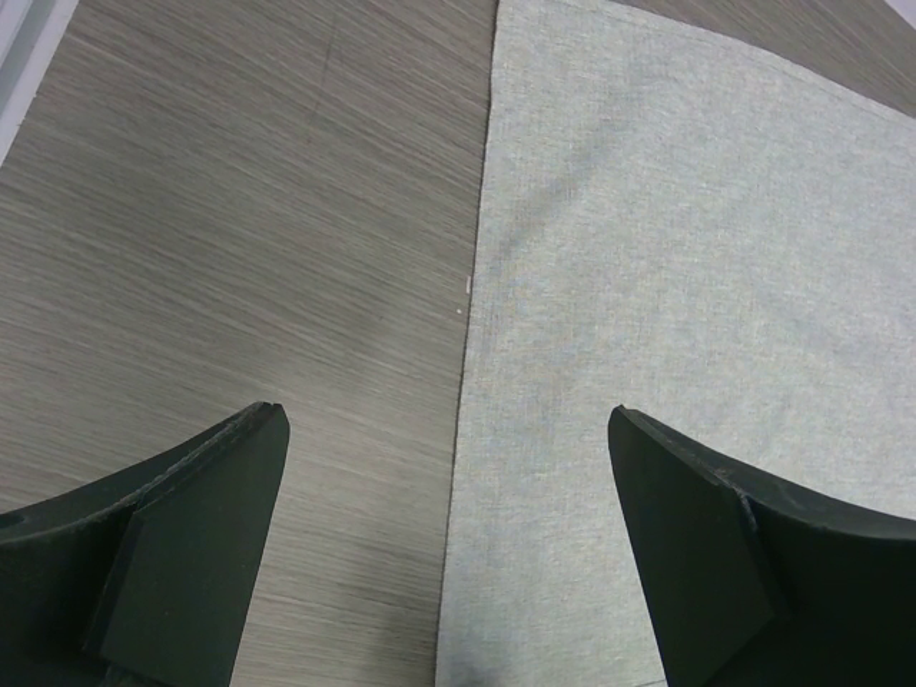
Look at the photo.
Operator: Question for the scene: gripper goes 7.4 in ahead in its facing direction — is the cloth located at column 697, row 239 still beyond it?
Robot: yes
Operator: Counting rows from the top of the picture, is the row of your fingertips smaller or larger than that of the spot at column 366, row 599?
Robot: smaller
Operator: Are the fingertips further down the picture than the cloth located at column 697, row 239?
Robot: yes
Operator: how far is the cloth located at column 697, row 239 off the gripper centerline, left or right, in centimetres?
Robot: 18.1 cm right
